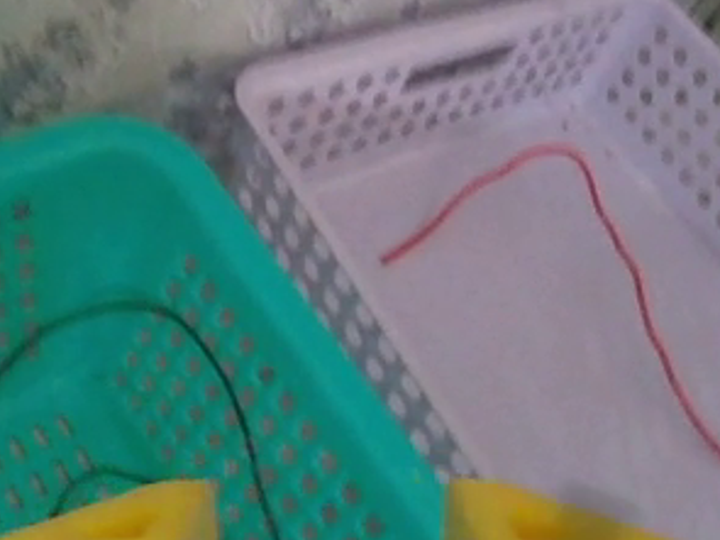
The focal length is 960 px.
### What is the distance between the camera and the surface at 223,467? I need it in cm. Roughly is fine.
31

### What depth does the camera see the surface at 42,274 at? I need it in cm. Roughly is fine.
31

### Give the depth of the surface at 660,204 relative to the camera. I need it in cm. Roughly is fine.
51

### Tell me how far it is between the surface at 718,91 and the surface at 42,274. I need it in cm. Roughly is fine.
33

